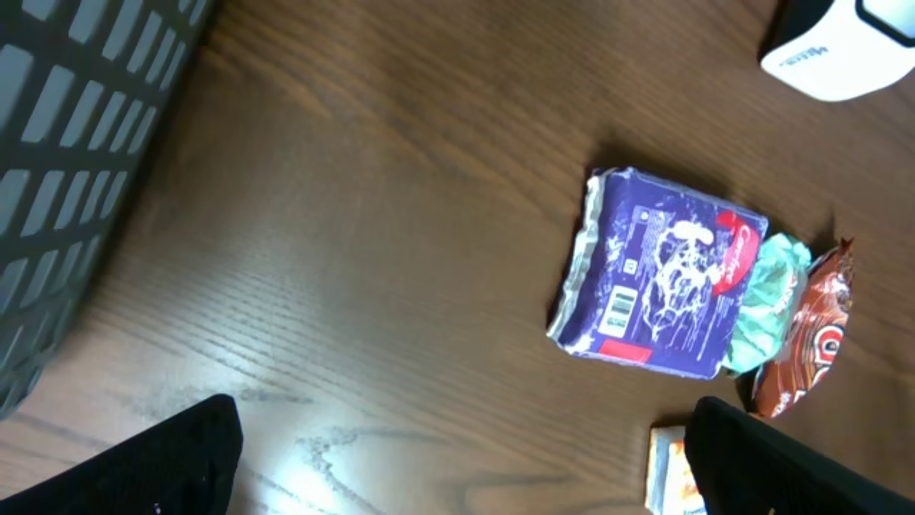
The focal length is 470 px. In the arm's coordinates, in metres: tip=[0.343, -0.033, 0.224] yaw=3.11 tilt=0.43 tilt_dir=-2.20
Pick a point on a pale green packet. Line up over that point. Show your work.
Pale green packet: pixel (777, 285)
Going straight down, the gripper lands at: (373, 273)
Offset right in the image ≈ 0.297 m
Offset up in the image ≈ -0.009 m
Image right, in the arm's axes = (cos(yaw), sin(yaw)) = (cos(3.11), sin(3.11)) = (-1.000, 0.032)
Image up, in the arm's axes = (-sin(yaw), cos(yaw)) = (-0.032, -1.000)
Move = offset right * image right + offset up * image up = 0.297 * (-1.000, 0.032) + (-0.009) * (-0.032, -1.000) = (-0.297, 0.019) m
Target = tip + move = (0.343, -0.033) + (-0.297, 0.019) = (0.046, -0.014) m
Distance to move = sqrt((-0.297)^2 + 0.019^2) = 0.298 m
Already lined up (within 0.02 m)? 0.298 >= 0.02, so no
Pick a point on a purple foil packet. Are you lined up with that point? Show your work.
Purple foil packet: pixel (668, 241)
Going straight down, the gripper lands at: (373, 273)
Offset right in the image ≈ 0.184 m
Offset up in the image ≈ 0.026 m
Image right, in the arm's axes = (cos(yaw), sin(yaw)) = (cos(3.11), sin(3.11)) = (-1.000, 0.032)
Image up, in the arm's axes = (-sin(yaw), cos(yaw)) = (-0.032, -1.000)
Move = offset right * image right + offset up * image up = 0.184 * (-1.000, 0.032) + 0.026 * (-0.032, -1.000) = (-0.185, -0.020) m
Target = tip + move = (0.343, -0.033) + (-0.185, -0.020) = (0.158, -0.053) m
Distance to move = sqrt((-0.185)^2 + (-0.020)^2) = 0.186 m
Lined up (within 0.02 m)? 0.186 >= 0.02, so no
